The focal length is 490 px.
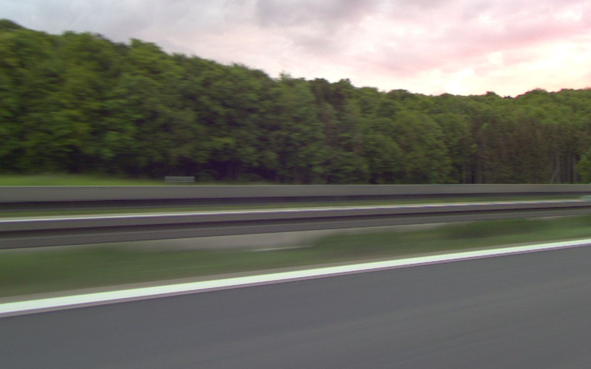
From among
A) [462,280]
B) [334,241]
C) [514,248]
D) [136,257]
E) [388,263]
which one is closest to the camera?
[462,280]

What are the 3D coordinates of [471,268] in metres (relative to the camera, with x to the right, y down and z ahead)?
(2.62, 1.20, 7.48)

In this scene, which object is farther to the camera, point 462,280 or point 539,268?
point 539,268

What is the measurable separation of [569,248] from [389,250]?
3590 millimetres

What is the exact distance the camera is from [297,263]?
7.31 m

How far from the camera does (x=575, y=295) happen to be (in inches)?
242

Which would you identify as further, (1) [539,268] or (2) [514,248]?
(2) [514,248]

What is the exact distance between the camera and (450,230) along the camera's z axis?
36.2ft

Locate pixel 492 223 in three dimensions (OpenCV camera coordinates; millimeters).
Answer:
(4696, 878, 11968)

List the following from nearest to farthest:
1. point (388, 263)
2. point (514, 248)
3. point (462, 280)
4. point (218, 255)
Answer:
point (462, 280) → point (388, 263) → point (218, 255) → point (514, 248)

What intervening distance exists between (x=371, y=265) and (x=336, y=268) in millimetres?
628

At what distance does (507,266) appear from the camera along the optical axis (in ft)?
25.3

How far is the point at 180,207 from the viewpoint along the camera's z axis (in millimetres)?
8818

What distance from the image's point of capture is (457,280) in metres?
6.63

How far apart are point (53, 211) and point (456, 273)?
6.15 meters

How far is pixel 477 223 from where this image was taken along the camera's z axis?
40.3 ft

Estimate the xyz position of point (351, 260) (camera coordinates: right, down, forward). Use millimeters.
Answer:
(881, 1156, 7793)

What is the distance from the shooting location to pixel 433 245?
31.7 ft

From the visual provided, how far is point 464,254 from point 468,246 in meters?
1.08

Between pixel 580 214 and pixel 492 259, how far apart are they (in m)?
6.53

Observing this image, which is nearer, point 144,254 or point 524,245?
point 144,254

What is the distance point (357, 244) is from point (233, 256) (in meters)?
2.78

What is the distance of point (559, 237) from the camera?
11037 mm
